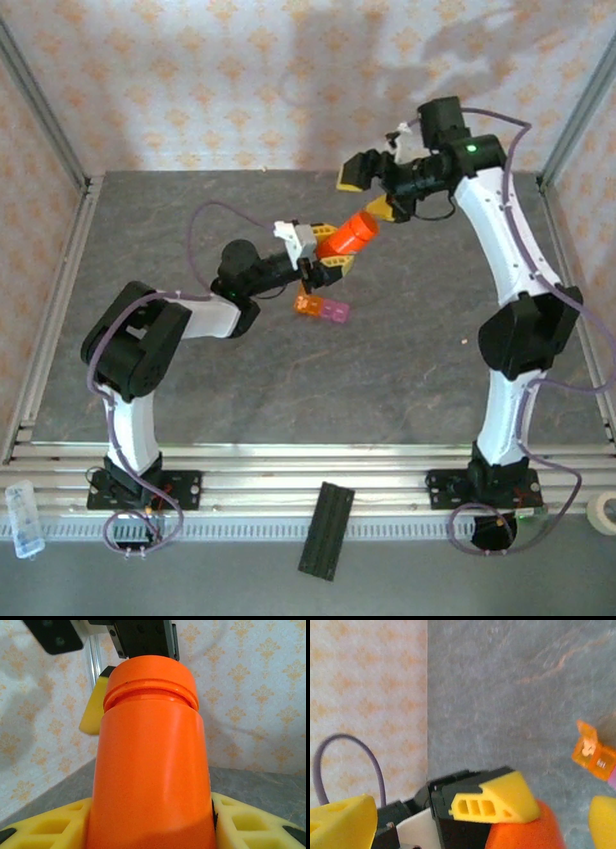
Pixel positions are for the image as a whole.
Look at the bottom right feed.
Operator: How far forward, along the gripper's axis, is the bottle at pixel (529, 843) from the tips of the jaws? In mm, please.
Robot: Something like 14 millimetres.
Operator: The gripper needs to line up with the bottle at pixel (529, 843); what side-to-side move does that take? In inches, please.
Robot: About 0.9 inches to the right.
